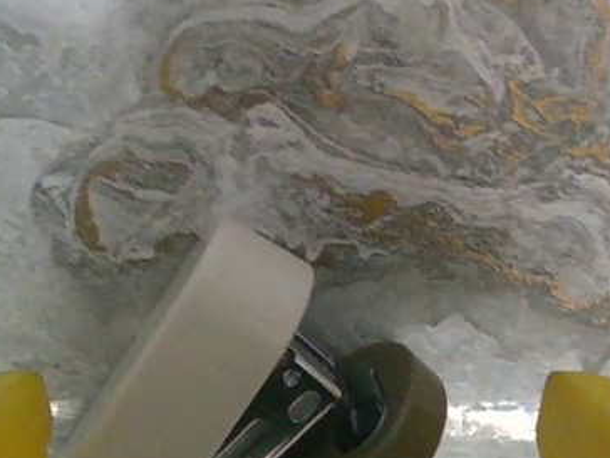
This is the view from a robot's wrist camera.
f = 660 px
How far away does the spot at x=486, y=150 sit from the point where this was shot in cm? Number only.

10.7

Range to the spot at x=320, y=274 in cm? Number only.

11.0

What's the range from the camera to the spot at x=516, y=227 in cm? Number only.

11.2

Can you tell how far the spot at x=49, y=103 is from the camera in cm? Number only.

9.7

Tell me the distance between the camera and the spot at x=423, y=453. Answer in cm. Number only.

9.2

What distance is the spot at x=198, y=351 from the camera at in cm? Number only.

8.6

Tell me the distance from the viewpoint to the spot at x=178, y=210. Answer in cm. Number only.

10.4

